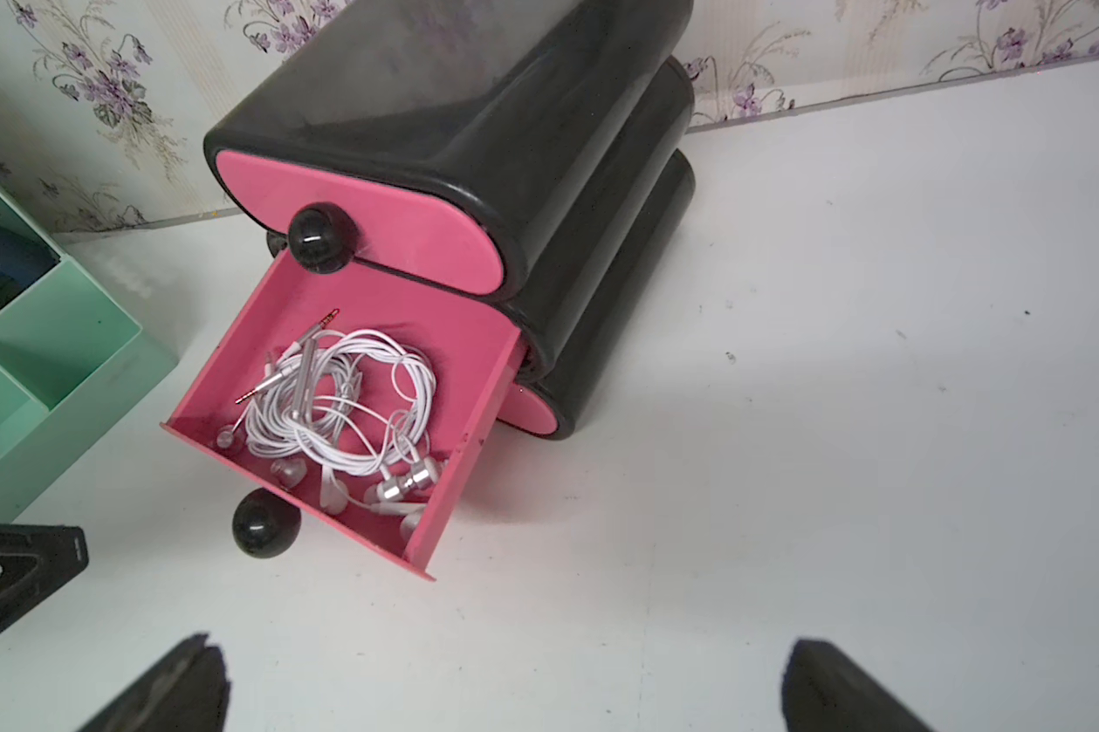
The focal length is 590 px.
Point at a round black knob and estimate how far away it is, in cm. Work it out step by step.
Location: (321, 229)
Edge pixels: (298, 262), (346, 214)
Span in the image = √((346 - 298)² + (262 - 214)²) = 68 px
Actual span ≈ 3.0 cm
Distance = focal length × actual span / span in the image = 590 × 3.0 / 68 = 26.0 cm
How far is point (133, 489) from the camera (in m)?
0.414
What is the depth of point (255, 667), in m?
0.318
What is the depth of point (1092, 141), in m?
0.375
